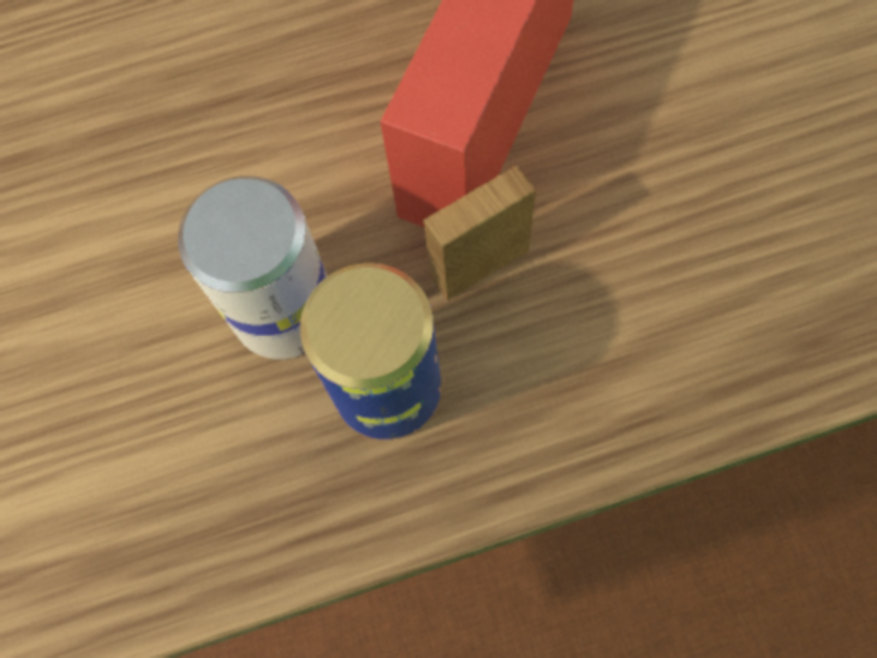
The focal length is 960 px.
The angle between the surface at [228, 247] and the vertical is 90 degrees.
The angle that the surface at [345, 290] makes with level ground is 0 degrees.
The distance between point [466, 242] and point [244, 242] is 13 centimeters.
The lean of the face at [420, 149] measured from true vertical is 0 degrees.
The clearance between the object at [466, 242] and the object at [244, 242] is 6 centimeters.
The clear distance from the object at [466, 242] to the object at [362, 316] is 3 centimeters.
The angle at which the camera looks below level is 71 degrees.
